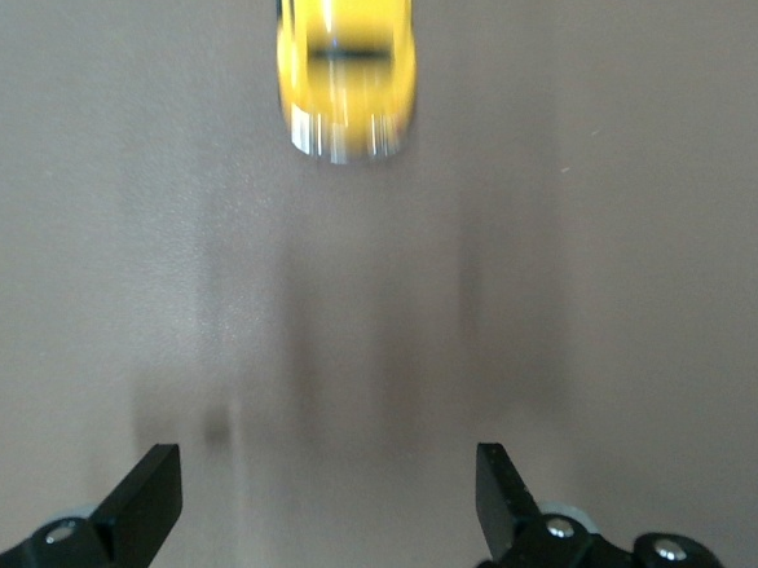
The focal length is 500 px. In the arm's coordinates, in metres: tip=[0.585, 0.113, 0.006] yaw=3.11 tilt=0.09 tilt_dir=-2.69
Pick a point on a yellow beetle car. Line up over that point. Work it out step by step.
Yellow beetle car: at (347, 64)
Going straight down, the gripper lands at: (329, 433)
Gap right in the picture ≈ 0.008 m
Gap up in the picture ≈ 0.123 m
Picture right, in the arm's axes = (cos(yaw), sin(yaw)) = (cos(3.11), sin(3.11)) = (-1.000, 0.032)
Picture up, in the arm's axes = (-sin(yaw), cos(yaw)) = (-0.032, -1.000)
Move = gap right × picture right + gap up × picture up = 0.008 × (-1.000, 0.032) + 0.123 × (-0.032, -1.000) = (-0.012, -0.123) m
New position = tip + move = (0.585, 0.113) + (-0.012, -0.123) = (0.573, -0.010) m
Distance to move = √((-0.012)² + (-0.123)²) = 0.124 m
Lined up before the move (within 0.02 m)? 0.124 ≥ 0.02, so no
